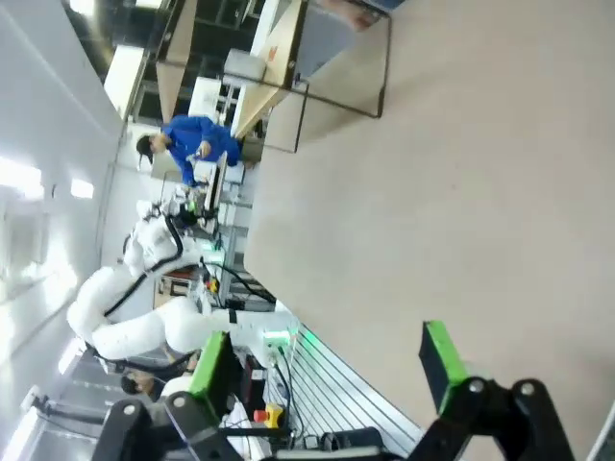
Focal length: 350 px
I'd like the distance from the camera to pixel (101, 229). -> 537.6 cm
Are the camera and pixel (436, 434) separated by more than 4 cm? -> yes
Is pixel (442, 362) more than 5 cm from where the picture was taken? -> yes
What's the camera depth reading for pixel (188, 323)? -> 91.9 cm
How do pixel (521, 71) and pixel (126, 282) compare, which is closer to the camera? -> pixel (521, 71)
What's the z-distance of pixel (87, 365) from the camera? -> 404.5 cm
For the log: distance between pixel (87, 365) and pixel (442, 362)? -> 541.2 cm
